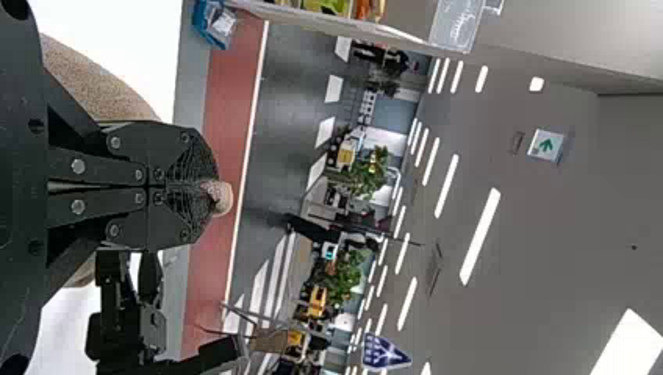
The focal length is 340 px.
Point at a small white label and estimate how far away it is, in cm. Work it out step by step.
Position in the image: (546, 144)
Opposite edges: (532, 142), (562, 149)
Apparent span = √((562 - 532)² + (149 - 142)²) = 31 px
True span ≈ 24.8 cm
Depth = focal length × true span / apparent span = 340 × 24.8 / 31 = 272.0 cm
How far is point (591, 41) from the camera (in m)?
1.770
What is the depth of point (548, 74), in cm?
228.2
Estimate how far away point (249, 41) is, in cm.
268.8
